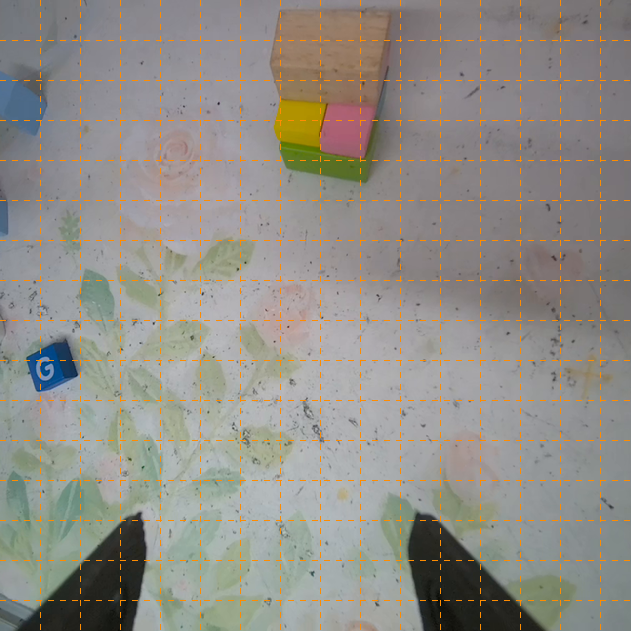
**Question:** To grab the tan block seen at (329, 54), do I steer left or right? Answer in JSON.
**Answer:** {"answer": "right"}

